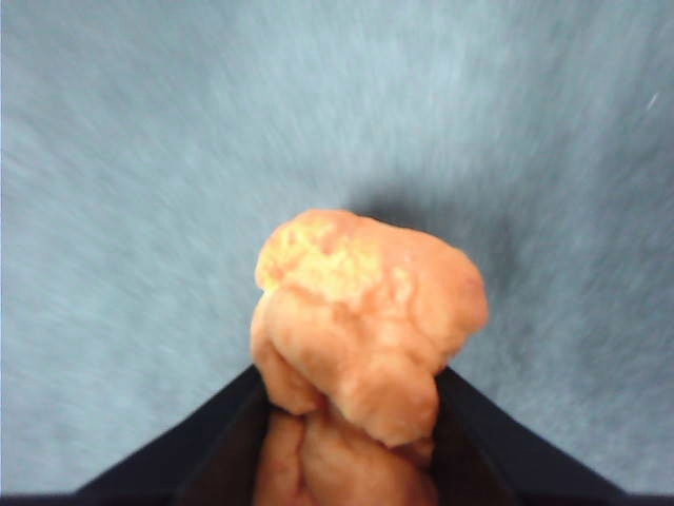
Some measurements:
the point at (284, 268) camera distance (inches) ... 3.9
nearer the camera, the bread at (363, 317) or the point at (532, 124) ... bread at (363, 317)
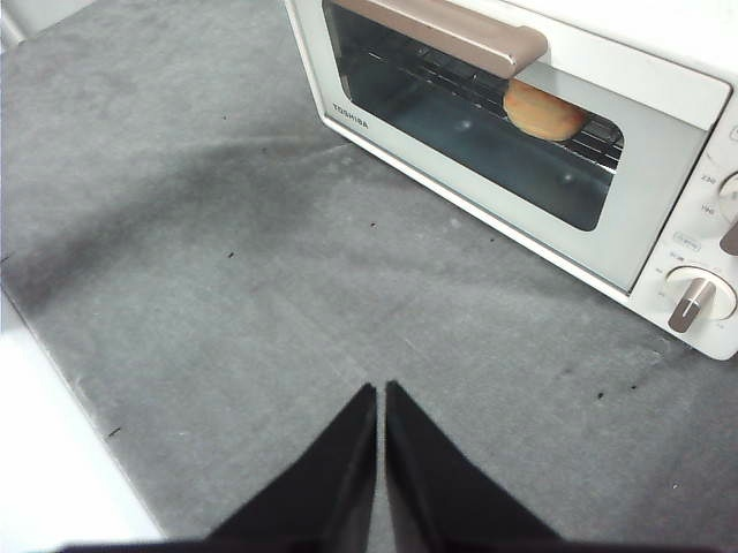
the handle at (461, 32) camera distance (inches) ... 9.8
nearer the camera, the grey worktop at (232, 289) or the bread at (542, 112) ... bread
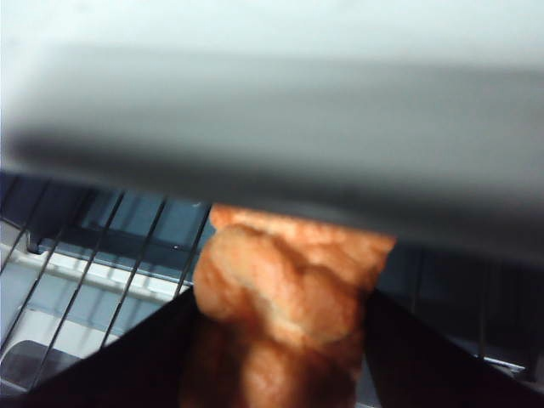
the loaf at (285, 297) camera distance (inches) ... 3.6
